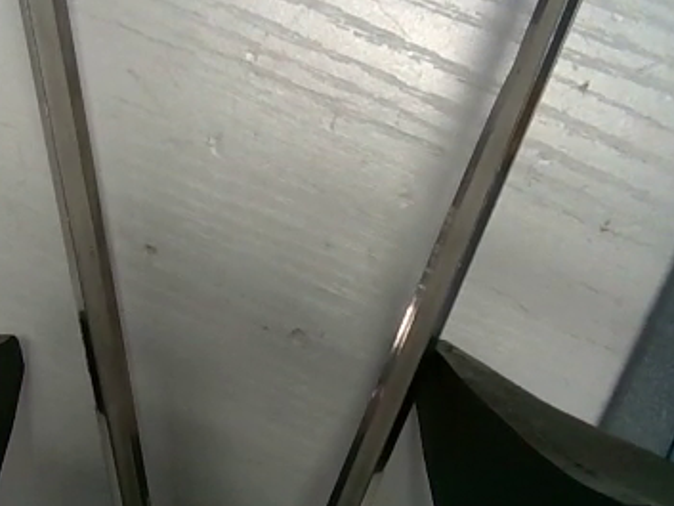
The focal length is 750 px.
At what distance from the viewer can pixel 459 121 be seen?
0.477 ft

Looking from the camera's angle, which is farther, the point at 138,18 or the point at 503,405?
the point at 138,18

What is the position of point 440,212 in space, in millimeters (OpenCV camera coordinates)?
(19, -8, 147)

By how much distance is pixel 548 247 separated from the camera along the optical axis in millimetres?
149

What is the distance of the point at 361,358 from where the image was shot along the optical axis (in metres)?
0.149

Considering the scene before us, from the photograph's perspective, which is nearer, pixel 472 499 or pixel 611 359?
pixel 472 499

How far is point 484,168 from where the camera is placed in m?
0.147

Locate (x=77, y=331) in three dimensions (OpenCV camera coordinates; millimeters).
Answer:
(-52, 16, 145)

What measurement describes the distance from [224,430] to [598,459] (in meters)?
0.079

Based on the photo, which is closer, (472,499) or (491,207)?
(472,499)

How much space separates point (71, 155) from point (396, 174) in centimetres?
6.3

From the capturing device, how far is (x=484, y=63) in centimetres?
14.4

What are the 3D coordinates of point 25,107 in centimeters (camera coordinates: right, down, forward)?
(-6.0, -2.8, 14.0)

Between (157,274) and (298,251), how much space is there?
0.092 feet

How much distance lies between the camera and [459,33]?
144 mm

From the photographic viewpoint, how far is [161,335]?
0.479ft

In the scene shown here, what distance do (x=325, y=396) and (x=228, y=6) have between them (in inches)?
3.05

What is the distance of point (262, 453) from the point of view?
150 millimetres

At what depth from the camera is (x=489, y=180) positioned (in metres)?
0.147

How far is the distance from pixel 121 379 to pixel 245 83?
63 millimetres

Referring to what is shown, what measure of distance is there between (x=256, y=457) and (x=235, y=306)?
0.103 ft
